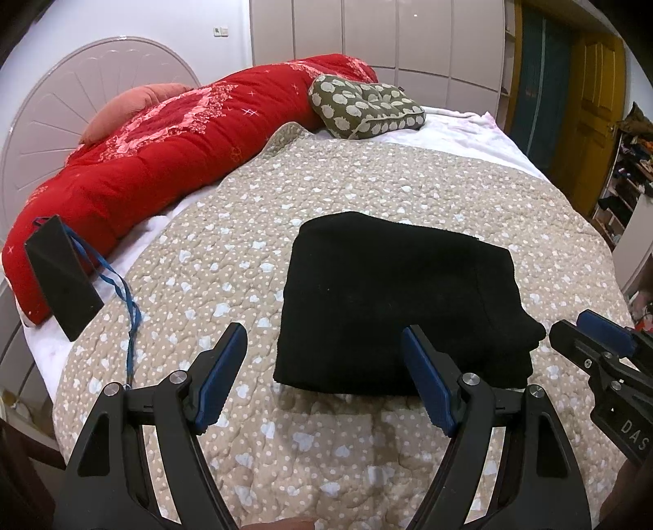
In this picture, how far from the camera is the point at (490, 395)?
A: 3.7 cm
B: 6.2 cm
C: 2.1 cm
B: 6.2 cm
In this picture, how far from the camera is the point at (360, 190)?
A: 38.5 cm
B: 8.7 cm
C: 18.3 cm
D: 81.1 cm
A: 38.5 cm
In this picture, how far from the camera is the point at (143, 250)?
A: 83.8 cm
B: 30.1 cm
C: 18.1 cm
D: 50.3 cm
B: 30.1 cm
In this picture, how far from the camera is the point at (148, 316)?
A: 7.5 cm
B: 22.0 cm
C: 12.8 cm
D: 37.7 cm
B: 22.0 cm
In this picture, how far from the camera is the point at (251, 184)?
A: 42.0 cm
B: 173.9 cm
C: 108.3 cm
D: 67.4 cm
A: 42.0 cm
